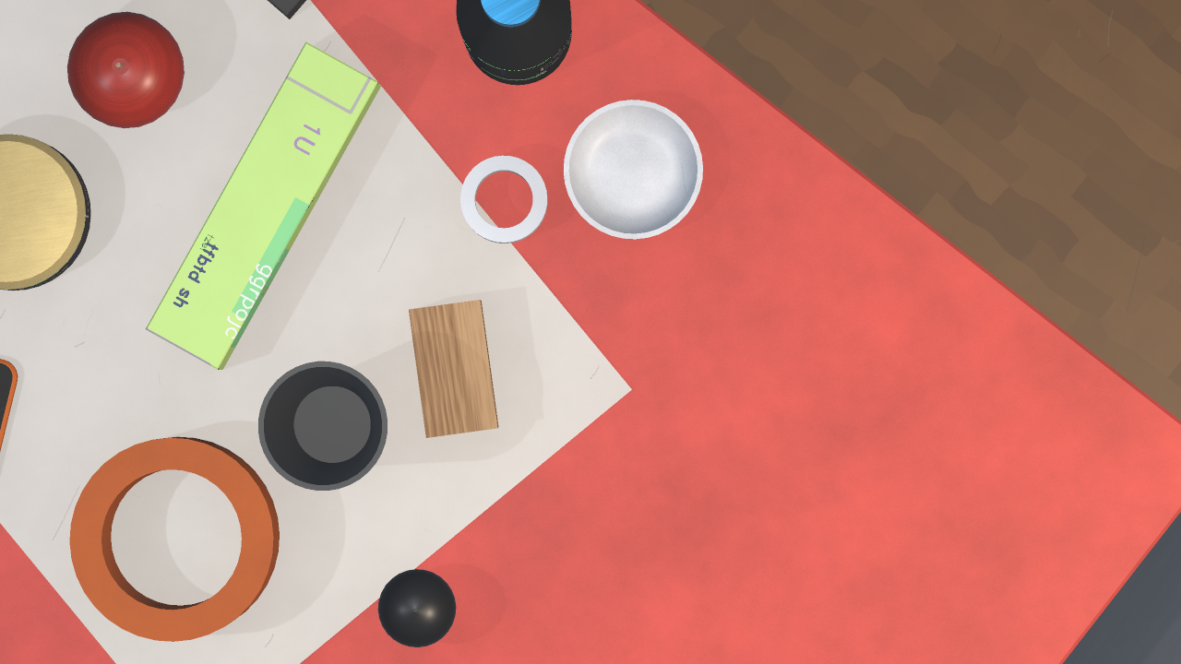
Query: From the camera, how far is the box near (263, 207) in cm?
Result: Approximately 243 centimetres
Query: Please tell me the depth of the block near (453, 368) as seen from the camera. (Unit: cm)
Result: Approximately 244 centimetres
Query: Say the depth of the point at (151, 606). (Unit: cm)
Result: Approximately 242 centimetres
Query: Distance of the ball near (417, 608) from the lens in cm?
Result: Approximately 242 centimetres
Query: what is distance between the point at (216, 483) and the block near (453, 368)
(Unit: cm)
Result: Approximately 14 centimetres
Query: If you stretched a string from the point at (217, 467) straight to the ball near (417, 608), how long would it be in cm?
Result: Approximately 13 centimetres
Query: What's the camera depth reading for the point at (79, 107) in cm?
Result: Approximately 247 centimetres
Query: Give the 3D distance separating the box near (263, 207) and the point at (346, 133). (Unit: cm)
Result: Approximately 6 centimetres
